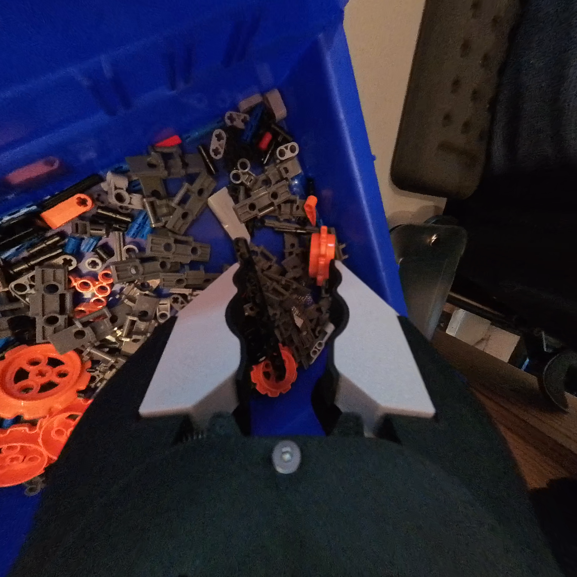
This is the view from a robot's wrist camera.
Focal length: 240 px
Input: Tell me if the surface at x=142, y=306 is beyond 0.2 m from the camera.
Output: no
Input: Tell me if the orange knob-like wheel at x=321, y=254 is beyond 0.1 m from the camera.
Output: yes
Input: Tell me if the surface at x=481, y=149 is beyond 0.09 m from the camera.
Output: yes
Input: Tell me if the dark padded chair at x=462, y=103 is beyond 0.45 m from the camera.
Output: no
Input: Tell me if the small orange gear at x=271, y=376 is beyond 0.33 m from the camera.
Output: no
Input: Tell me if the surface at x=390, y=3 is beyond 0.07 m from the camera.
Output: yes
